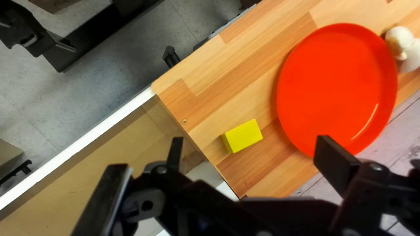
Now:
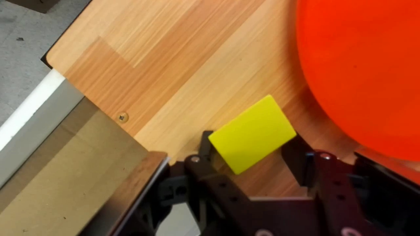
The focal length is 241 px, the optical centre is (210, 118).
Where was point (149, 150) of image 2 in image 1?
[194, 141]
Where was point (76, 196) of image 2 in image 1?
hidden
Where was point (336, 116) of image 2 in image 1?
[288, 134]
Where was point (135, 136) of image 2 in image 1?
[188, 132]
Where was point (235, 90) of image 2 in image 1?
[243, 115]
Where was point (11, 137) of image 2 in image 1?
[113, 124]
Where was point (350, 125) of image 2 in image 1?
[294, 139]
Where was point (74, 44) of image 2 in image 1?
[167, 80]
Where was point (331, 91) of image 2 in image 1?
[287, 122]
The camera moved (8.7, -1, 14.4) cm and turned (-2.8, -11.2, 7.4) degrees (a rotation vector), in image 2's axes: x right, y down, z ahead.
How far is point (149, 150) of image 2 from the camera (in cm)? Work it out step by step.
Same point in image 1: (194, 141)
Lens distortion: small
With the camera's turn undone = (194, 141) rotated by (2.8, 11.2, -7.4) degrees = (244, 128)
Shift in x = 244 - 149 = 95 px
Pixels from centre = 244 - 210 = 34 px
Depth = (focal length * move right - pixels from centre * move ahead) / shift = (241 * 8.7 - 34 * 14.4) / 95 = (2096.7 - 489.6) / 95 = 1607.1 / 95 = 16.9 cm
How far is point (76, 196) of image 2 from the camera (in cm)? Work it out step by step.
Same point in image 1: hidden, so can't triangulate
Estimated depth ~ 27.1 cm
